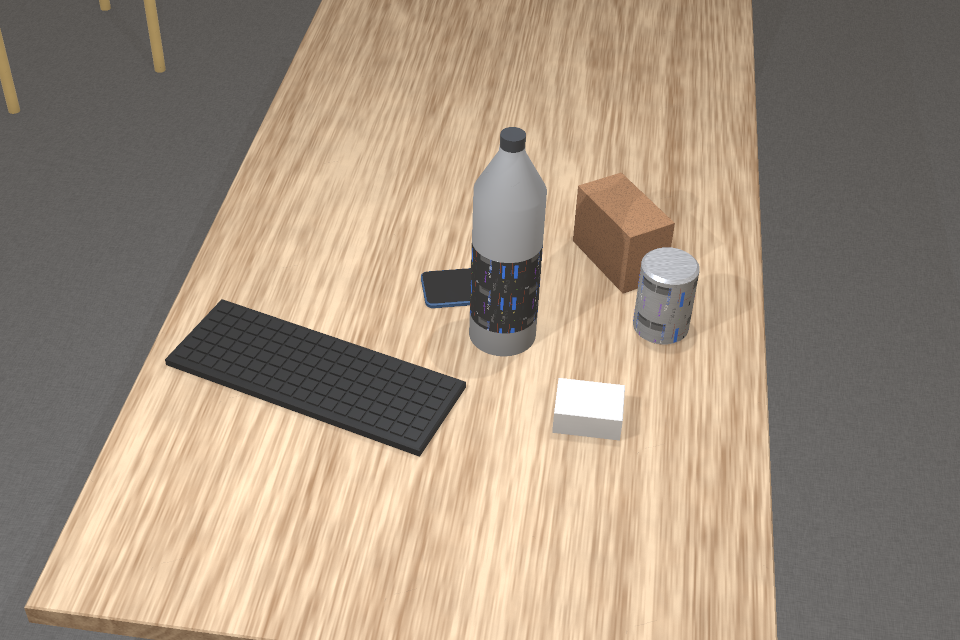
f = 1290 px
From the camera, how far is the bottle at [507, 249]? 154 cm.
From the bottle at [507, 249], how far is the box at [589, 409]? 22 cm.
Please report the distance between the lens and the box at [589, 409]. 154 cm.
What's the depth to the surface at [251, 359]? 162 cm.
